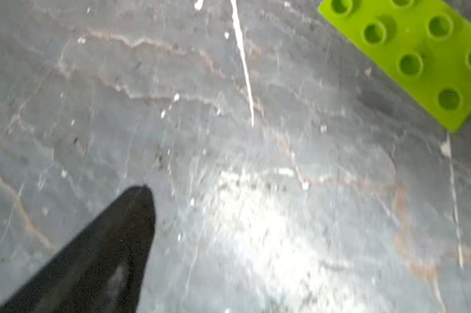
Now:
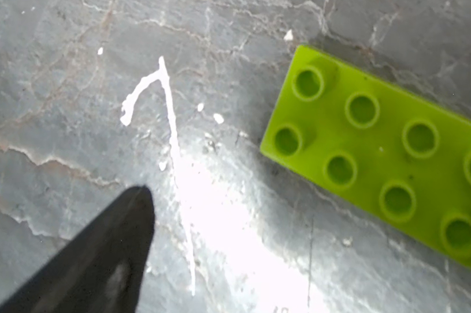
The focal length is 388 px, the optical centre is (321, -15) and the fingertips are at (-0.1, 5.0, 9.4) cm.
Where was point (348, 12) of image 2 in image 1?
out of view
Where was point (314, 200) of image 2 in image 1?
[341, 45]
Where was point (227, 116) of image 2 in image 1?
out of view
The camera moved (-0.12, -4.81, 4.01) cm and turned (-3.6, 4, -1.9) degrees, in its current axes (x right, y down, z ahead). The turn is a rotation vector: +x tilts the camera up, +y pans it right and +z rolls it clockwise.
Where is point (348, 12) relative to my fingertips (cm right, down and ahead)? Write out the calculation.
Match in image 1: out of view, so can't triangulate
Depth by eye ≈ 12.0 cm
Right of the camera = (x − centre x) × depth ÷ focal length = (348 − 321) × 12.0 ÷ 388 = 0.8 cm
Down from the camera = (y − centre y) × depth ÷ focal length = (12 − (-15)) × 12.0 ÷ 388 = 0.8 cm
From the fingertips = (right, down, depth) − fingertips = (0.8, 0.8, 12.0) − (-0.1, 5.0, 9.4) = (0.9, -4.2, 2.6) cm
Between the fingers? no
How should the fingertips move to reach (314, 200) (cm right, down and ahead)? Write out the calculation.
Match in image 1: (341, 45)
Lens distortion: small
With the camera's turn undone = (341, 45) rotated by (3.6, -4, 1.9) degrees = (312, 20)
Parallax in y = 20 − 200 = -180 px
Pixels from centre = 20 − (-15) = 35 px
Depth = (focal length × move down − pixels from centre × move ahead) ÷ parallax = (388 × (-4.81) − 35 × 4.01) ÷ (-180) = (-1866.28 − 140.35) ÷ (-180) = -2006.63 ÷ (-180) = 11.1 cm
Right of the camera ≈ -0.2 cm
Down from the camera ≈ 5.8 cm
From the fingertips = (right, down, depth) − fingertips = (-0.2, 5.8, 11.1) − (-0.1, 5.0, 9.4) = (-0.1, 0.8, 1.7) cm
Between the fingers? maybe
